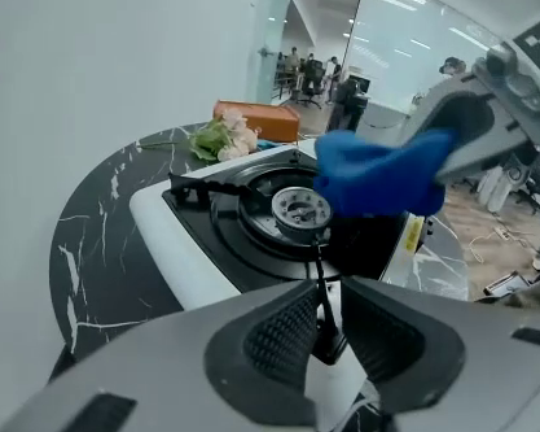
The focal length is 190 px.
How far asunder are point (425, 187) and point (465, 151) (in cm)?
4.6

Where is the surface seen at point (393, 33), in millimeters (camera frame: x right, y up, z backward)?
(1447, 2363, -1484)

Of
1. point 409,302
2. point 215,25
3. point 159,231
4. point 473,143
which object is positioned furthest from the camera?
point 215,25

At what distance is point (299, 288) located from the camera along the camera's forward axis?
10.1cm

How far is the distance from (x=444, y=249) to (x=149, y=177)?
0.577m

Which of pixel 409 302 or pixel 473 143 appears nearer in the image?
pixel 409 302

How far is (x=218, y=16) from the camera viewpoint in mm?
925

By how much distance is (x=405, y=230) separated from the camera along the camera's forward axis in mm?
188

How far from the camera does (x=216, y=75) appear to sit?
126.0 cm

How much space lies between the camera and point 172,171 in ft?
1.289

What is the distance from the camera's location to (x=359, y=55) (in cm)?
184.8

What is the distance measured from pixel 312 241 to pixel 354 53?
292.2 centimetres

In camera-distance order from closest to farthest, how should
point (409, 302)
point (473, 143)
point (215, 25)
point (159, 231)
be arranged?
1. point (409, 302)
2. point (473, 143)
3. point (159, 231)
4. point (215, 25)

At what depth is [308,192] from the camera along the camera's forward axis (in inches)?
8.51

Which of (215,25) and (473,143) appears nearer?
(473,143)

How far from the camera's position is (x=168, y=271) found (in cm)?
14.9

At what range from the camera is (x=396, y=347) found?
0.065 metres

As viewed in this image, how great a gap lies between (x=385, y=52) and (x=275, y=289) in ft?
10.024

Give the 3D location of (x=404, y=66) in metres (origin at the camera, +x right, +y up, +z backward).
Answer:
(1.725, 2.014, -1.716)

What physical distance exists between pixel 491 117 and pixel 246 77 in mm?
2101

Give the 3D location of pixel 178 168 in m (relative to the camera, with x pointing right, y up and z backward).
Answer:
(-0.196, 0.094, -0.407)

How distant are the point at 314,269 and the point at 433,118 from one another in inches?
6.93

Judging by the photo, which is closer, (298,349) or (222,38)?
(298,349)
